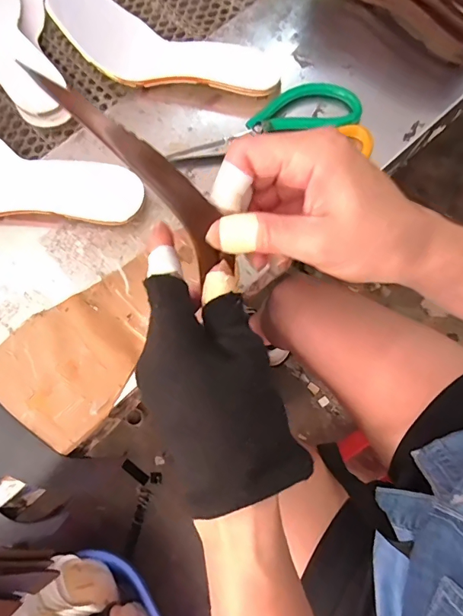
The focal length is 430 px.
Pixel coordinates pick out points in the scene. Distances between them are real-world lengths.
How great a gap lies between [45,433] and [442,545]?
28.5 centimetres

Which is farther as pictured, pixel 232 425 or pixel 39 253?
pixel 39 253

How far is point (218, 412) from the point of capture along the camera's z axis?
192 millimetres

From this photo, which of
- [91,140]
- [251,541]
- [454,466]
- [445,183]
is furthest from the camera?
[445,183]

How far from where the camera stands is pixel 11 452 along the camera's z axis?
1.070 ft

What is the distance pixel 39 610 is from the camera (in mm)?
706

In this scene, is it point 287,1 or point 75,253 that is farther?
point 287,1

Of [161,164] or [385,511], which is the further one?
[385,511]

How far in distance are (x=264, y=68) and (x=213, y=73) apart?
51mm

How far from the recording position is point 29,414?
1.100 ft

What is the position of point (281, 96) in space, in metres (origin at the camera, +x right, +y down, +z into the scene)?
(0.047, -0.198, 0.399)

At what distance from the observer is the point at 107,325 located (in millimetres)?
351

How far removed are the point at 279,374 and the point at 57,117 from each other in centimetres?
72.3

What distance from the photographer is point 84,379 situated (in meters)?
0.339

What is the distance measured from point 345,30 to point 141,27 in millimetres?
222

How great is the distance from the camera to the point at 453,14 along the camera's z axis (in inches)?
14.94

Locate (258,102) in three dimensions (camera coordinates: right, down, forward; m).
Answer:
(0.026, -0.198, 0.409)

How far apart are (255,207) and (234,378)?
101 mm

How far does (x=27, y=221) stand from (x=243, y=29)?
0.969 feet

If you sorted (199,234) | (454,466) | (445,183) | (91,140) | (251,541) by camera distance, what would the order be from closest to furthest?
(251,541) < (199,234) < (454,466) < (91,140) < (445,183)

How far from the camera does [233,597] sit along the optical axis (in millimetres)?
190

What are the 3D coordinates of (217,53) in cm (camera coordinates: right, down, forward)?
(-1.4, -25.3, 42.3)

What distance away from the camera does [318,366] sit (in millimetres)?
521
